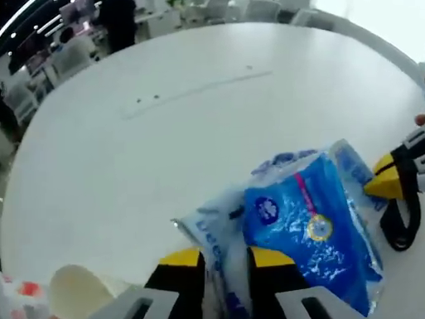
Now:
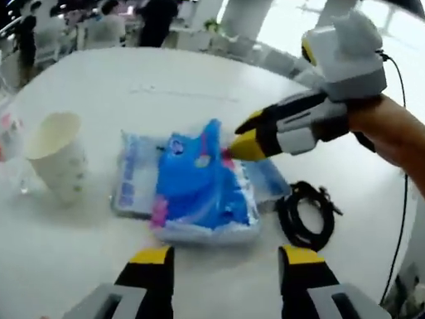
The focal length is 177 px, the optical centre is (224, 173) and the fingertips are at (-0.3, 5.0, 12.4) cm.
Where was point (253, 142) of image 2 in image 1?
[396, 183]
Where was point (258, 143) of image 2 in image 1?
[400, 184]
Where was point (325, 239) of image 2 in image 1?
[416, 230]
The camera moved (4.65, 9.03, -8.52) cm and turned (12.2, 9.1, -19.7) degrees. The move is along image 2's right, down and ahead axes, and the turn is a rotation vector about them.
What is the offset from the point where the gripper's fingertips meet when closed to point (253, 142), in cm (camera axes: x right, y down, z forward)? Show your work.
Same point in image 1: (396, 183)
Lens distortion: too large to triangulate
Estimated depth ≈ 17.1 cm
Right of the camera = (x - centre x) · depth / focal length = (253 - 224) · 17.1 / 177 = 2.8 cm
Down from the camera = (y - centre y) · depth / focal length = (142 - 173) · 17.1 / 177 = -3.0 cm
From the fingertips = (right, down, depth) - fingertips = (2.8, -3.0, 17.1) - (-0.3, 5.0, 12.4) = (3.1, -8.0, 4.7) cm
If I closed now, would that point be between the fingertips? no
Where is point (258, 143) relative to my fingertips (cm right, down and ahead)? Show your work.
Same point in image 1: (400, 184)
Lens distortion: too large to triangulate
Estimated depth ≈ 16.8 cm
Right of the camera = (x - centre x) · depth / focal length = (258 - 224) · 16.8 / 177 = 3.2 cm
Down from the camera = (y - centre y) · depth / focal length = (143 - 173) · 16.8 / 177 = -2.8 cm
From the fingertips = (right, down, depth) - fingertips = (3.2, -2.8, 16.8) - (-0.3, 5.0, 12.4) = (3.5, -7.8, 4.4) cm
If I closed now, would that point be between the fingertips? no
